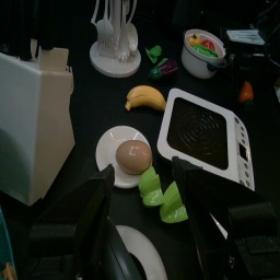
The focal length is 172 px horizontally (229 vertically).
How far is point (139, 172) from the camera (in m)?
0.255
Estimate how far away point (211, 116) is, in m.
0.309
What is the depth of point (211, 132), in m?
0.291
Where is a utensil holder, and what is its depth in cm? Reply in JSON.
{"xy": [114, 44], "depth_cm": 37.5}
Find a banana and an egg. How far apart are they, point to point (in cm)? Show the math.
Banana: pixel (146, 98), depth: about 33.0 cm
Egg: pixel (133, 157), depth: about 24.9 cm
Difference across the image: about 8.0 cm
Depth difference = 33.0 - 24.9 = 8.1 cm
Straight-line distance = sqrt(difference across the image^2 + depth difference^2) = sqrt(8.0^2 + 8.1^2) = 11.4 cm
